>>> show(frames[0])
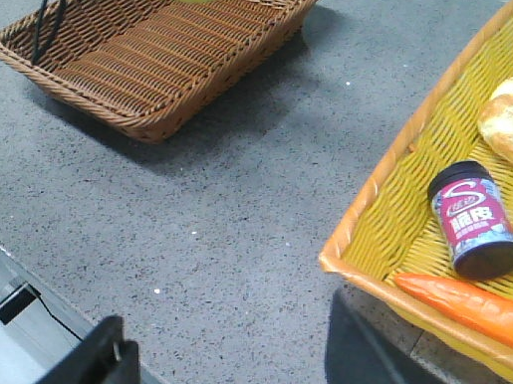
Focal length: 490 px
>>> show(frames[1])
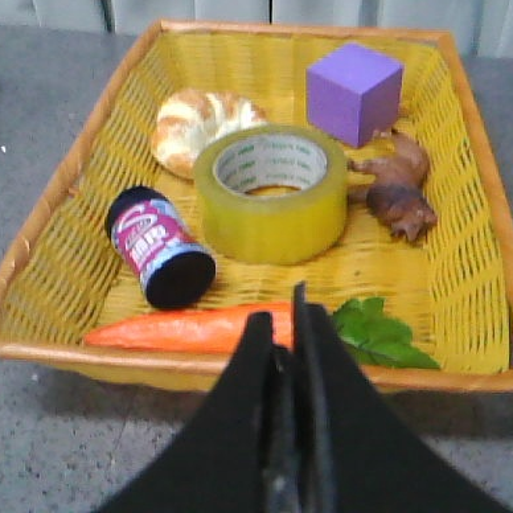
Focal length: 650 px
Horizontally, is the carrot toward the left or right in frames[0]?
Right.
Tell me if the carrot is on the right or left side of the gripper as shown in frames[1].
Left.
